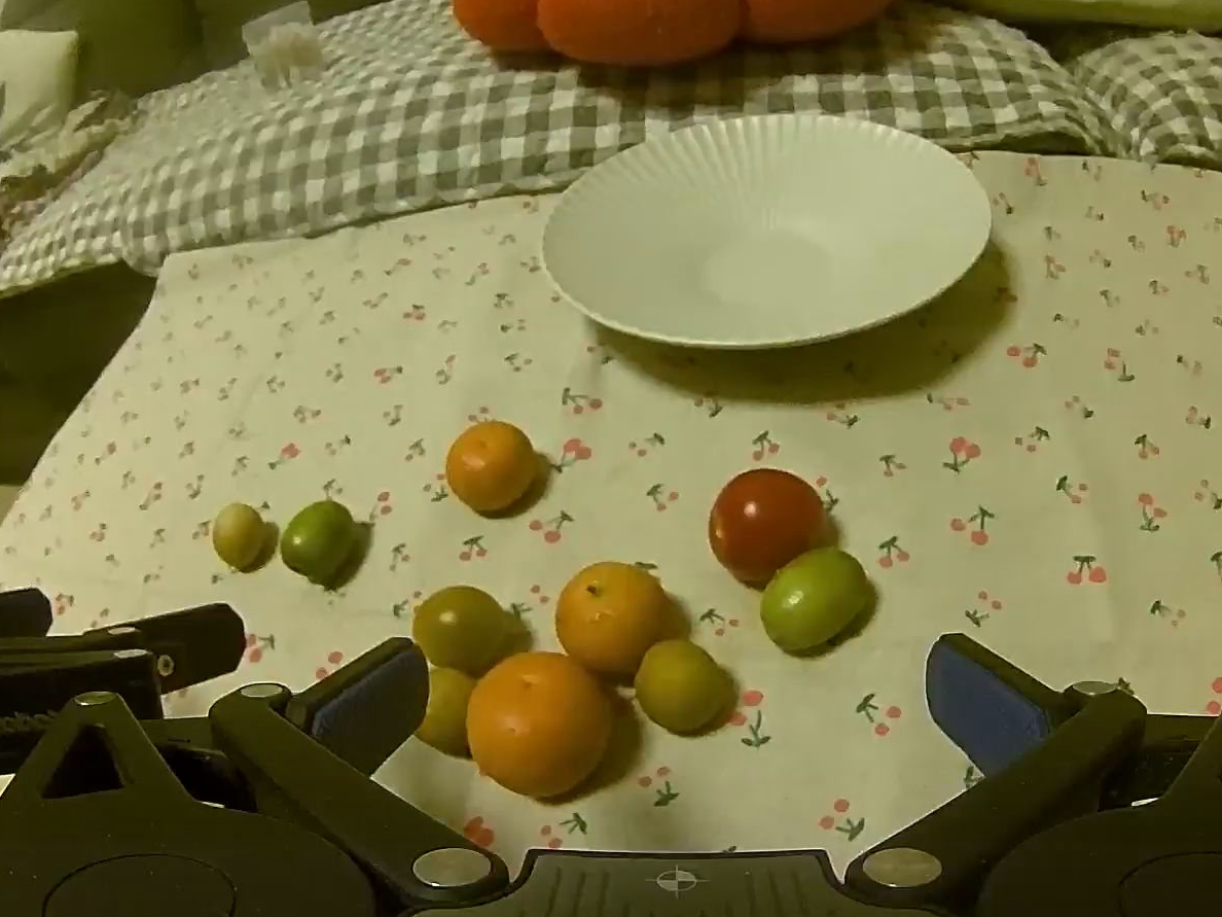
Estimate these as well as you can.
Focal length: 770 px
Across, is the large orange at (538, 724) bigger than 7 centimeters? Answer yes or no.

No.

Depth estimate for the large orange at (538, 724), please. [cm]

I'd estimate 20.2 centimeters.

